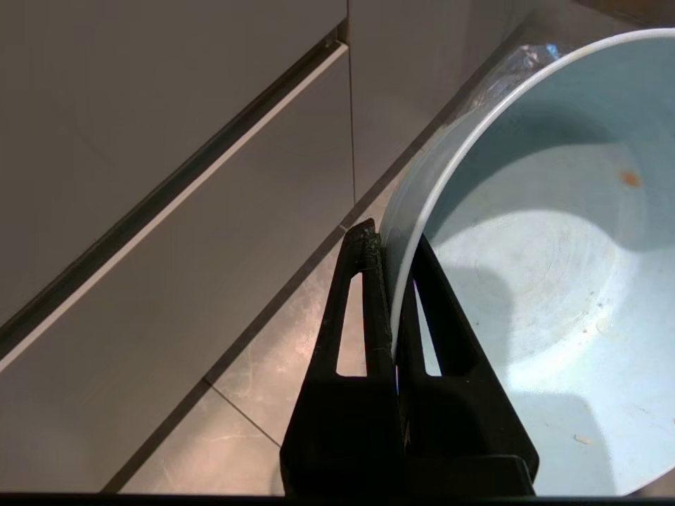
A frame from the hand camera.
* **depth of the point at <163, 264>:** 0.43 m.
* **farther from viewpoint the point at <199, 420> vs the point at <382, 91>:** The point at <199, 420>.
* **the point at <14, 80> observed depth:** 0.24 m.
